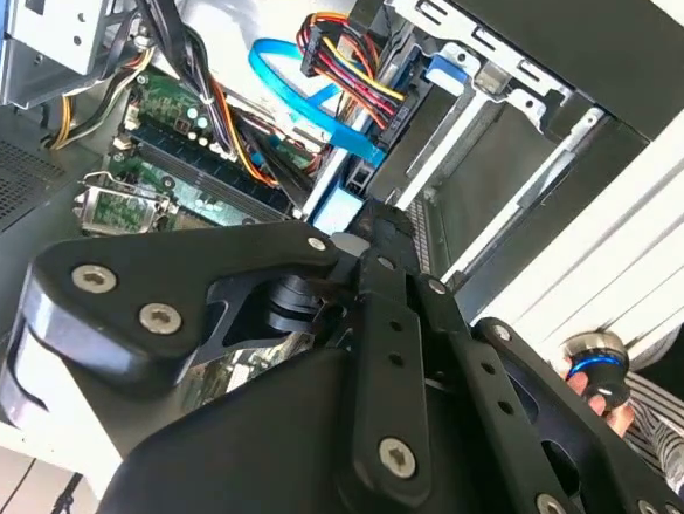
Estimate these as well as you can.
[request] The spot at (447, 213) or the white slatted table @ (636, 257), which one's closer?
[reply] The spot at (447, 213).
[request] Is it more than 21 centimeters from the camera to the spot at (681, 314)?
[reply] yep
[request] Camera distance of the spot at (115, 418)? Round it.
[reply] Somewhere near 7 centimeters.
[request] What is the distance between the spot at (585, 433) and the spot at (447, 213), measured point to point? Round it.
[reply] approx 26 centimeters
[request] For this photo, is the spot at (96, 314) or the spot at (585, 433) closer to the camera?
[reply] The spot at (96, 314), by the look of it.
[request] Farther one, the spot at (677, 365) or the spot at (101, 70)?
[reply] The spot at (677, 365) lies farther out.
